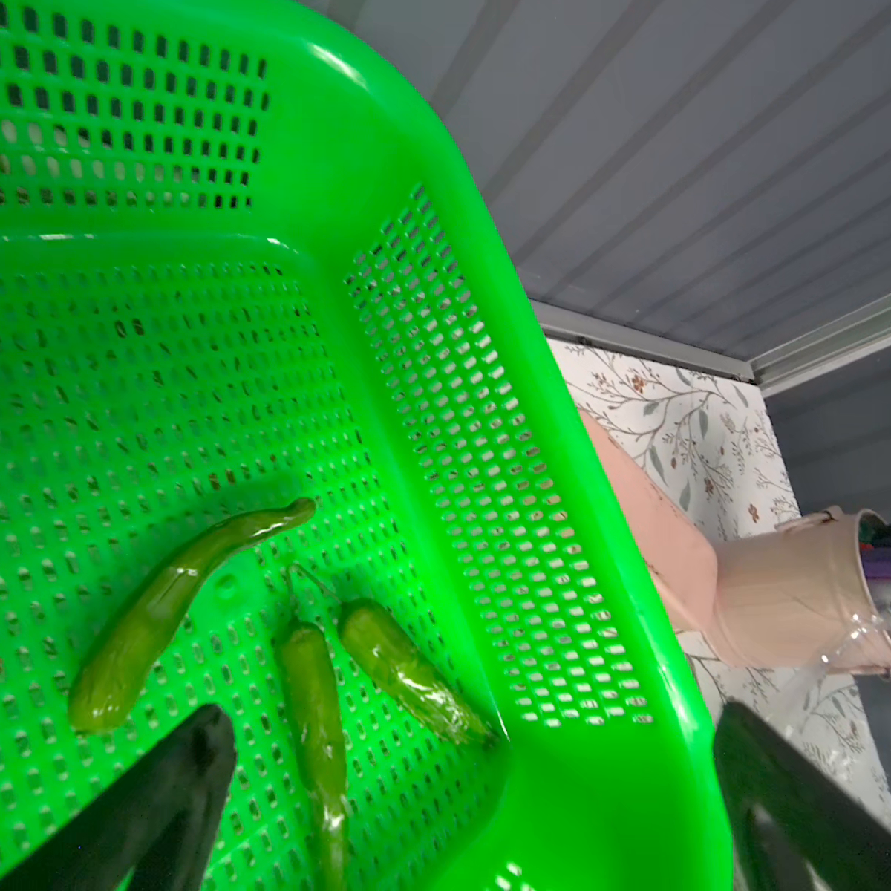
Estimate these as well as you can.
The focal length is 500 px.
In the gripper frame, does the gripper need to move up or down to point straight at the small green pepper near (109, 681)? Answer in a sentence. In the end effector's frame, pointing straight at the small green pepper near (109, 681) requires the gripper to move down.
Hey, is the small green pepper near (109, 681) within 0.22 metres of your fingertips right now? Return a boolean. true
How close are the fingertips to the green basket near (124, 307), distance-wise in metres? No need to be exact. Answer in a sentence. Measured at the fingertips, my distance to the green basket is 0.22 metres.
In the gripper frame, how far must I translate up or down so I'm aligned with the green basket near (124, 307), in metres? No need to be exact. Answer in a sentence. The TCP, moving up or down in the gripper frame to center on the green basket near (124, 307), needs to go 0.04 metres up.
